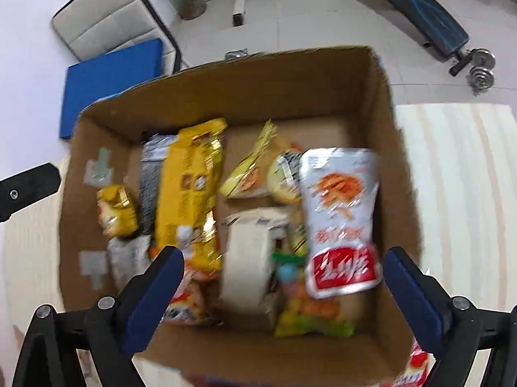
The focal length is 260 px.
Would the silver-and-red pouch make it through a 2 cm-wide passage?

No

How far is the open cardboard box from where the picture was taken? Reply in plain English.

About 20.7 cm.

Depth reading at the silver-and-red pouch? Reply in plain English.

Around 19.9 cm.

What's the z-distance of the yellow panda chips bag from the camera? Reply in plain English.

23.9 cm from the camera.

